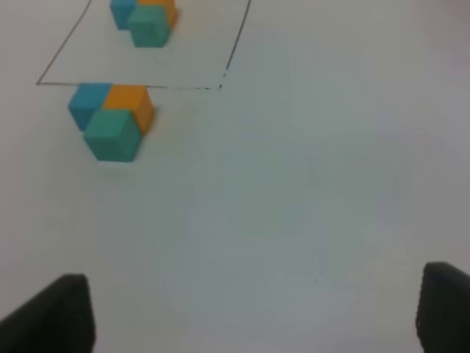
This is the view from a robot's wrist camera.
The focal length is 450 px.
Question: Let me know the depth of the teal-green cube at pixel x=113, y=136.
Answer: 44.8 centimetres.

Question: For the teal-green cube at pixel x=113, y=136, is its width over 2.9 centimetres? Yes or no?
Answer: Yes.

Question: distance from camera to the blue cube at pixel x=89, y=98?
Answer: 48.8 centimetres.

